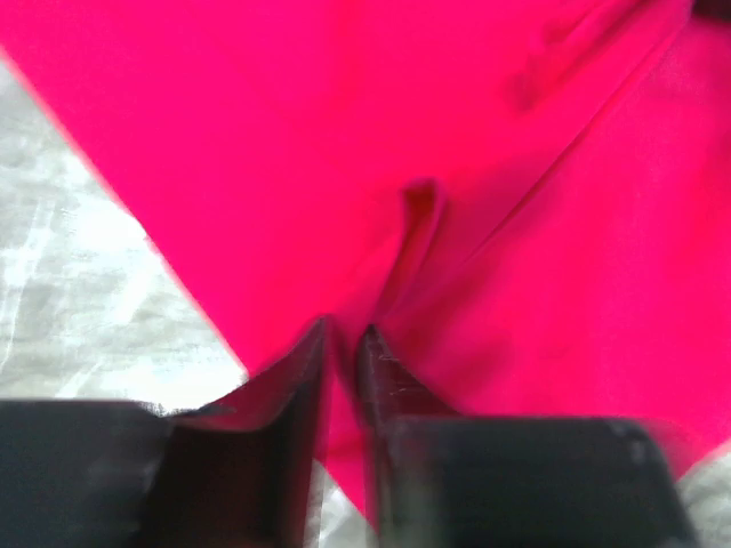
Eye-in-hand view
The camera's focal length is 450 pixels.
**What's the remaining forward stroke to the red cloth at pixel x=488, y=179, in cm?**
7.2 cm

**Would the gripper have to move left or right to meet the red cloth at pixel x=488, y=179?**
Right

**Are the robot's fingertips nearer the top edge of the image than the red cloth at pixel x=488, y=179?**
No

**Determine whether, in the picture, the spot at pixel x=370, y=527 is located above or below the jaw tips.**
Below

